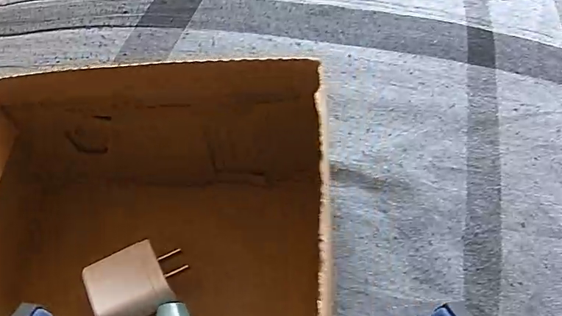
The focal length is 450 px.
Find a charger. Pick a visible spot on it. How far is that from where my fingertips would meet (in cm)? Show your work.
Where the fingertips would meet: pixel (248, 301), depth ≈ 12.9 cm
Charger: pixel (128, 284), depth ≈ 26.1 cm
Forward = object depth − fingertip depth = 26.1 − 12.9 = 13.2 cm
Right of the fingertips ≈ -7.1 cm
Down from the fingertips ≈ 2.9 cm
Total distance = √(forward² + right² + down²) = √(13.2² + (-7.1)² + 2.9²) = 15.3 cm
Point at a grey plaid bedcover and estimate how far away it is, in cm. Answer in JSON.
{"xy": [537, 155], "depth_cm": 30.1}
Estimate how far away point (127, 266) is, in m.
0.27
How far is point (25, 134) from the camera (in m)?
0.29
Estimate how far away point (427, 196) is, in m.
0.29
